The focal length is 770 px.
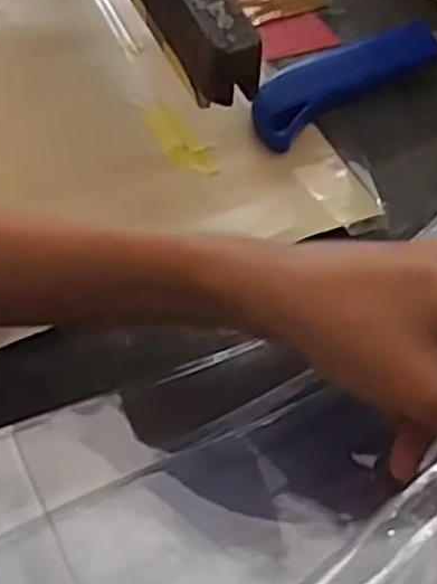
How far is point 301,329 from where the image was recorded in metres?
0.246

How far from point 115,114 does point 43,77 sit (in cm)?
5.0

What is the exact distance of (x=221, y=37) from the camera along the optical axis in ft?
1.011

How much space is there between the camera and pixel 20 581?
8.80 inches

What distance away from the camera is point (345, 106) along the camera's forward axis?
0.407 m

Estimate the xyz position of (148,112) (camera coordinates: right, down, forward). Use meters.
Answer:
(-0.037, -0.094, 0.397)

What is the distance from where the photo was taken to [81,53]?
42.7cm

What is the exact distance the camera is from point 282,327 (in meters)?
0.248

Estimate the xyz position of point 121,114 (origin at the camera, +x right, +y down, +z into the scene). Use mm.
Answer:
(-51, -93, 397)

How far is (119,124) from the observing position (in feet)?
1.291

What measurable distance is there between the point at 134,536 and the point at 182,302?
0.076m

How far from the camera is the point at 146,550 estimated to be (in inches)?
9.73

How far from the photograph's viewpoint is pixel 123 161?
0.383m

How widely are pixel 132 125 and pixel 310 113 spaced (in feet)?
0.304

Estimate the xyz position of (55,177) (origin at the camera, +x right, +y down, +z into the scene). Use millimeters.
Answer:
(-82, -58, 389)

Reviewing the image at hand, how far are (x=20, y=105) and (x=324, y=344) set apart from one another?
237 mm

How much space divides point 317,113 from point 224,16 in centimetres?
10.0

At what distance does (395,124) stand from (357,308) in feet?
0.660
